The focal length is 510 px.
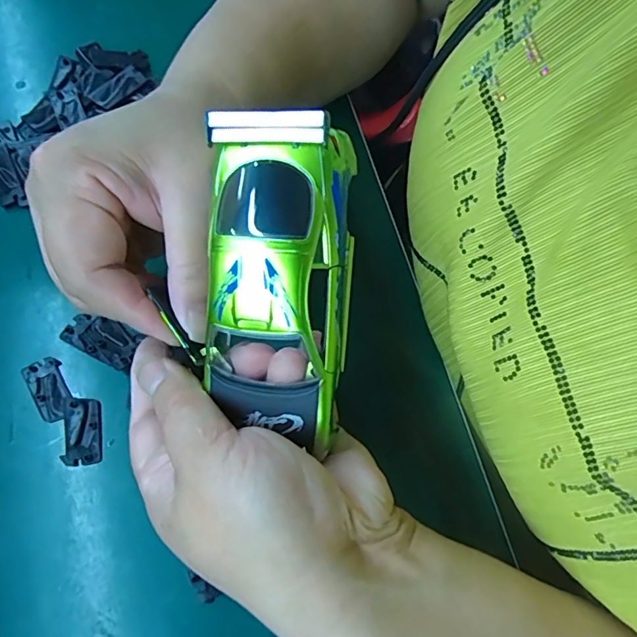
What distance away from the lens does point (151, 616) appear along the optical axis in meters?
0.241

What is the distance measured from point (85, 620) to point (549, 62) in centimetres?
30.4

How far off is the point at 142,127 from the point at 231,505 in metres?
0.145

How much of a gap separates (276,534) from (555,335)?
4.66 inches

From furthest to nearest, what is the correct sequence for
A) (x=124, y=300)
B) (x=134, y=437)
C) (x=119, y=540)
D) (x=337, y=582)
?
(x=119, y=540) > (x=134, y=437) > (x=124, y=300) > (x=337, y=582)

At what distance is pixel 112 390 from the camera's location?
269 millimetres

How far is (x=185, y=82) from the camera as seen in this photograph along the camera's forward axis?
22.6 cm

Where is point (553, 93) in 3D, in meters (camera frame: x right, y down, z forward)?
(0.083, -0.080, 0.180)

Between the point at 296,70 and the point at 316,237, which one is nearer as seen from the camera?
the point at 316,237

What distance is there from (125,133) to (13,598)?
21.6 centimetres

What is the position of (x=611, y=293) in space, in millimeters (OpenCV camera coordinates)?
(99, -9, 172)

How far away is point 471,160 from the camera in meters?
0.207

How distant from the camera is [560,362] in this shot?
7.15 inches

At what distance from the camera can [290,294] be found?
6.82 inches

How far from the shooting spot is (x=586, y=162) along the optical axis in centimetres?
17.8

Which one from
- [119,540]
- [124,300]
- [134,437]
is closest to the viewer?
[124,300]

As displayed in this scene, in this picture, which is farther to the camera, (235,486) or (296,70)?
(296,70)

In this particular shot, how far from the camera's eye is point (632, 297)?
0.551ft

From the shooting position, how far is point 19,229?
11.59 inches

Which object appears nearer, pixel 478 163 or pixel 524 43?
pixel 524 43

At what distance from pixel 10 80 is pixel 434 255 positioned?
0.958ft

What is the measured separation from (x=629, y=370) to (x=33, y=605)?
271 millimetres

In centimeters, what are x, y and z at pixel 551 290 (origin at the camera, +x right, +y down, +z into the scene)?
(8.4, -1.0, 18.3)
